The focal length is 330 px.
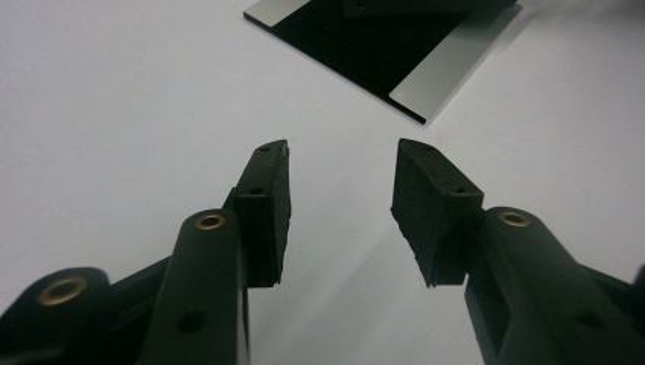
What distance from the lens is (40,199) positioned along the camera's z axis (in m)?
0.166

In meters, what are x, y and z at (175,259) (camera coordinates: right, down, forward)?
(-0.029, 0.015, 0.064)

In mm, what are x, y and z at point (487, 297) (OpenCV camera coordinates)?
(35, 24, 70)

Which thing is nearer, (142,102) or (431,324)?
(431,324)

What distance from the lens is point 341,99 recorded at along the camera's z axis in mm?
211

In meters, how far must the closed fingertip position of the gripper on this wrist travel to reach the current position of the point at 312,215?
0.066

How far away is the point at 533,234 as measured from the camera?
2.77 inches

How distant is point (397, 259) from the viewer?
0.160 metres

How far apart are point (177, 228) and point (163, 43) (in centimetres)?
14.4

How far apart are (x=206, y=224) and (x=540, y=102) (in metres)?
0.232

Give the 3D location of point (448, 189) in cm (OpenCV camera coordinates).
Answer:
(3.1, 0.2, 8.1)

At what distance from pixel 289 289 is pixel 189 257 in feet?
0.306

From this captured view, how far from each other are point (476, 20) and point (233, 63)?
0.191 m

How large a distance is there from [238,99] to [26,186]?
12.0 cm

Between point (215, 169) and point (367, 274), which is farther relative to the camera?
point (215, 169)

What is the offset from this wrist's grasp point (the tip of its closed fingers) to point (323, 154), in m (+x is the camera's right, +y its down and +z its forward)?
(-0.004, -0.012, 0.081)

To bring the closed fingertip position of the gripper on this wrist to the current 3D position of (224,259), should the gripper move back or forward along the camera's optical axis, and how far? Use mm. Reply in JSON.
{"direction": "back", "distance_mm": 44}

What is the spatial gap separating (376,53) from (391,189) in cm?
10.7

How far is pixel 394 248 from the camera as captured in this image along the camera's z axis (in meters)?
0.163

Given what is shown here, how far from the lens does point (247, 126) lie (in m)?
0.196

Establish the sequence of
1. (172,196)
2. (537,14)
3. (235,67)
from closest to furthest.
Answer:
(172,196), (235,67), (537,14)

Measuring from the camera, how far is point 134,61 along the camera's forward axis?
21.9 centimetres

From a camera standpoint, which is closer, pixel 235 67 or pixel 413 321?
pixel 413 321

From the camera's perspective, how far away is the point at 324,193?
176mm

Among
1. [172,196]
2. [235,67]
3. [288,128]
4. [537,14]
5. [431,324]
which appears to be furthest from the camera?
[537,14]

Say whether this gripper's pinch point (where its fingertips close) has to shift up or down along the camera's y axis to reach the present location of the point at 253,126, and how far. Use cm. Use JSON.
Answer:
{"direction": "up", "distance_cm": 2.9}

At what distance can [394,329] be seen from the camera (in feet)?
0.474
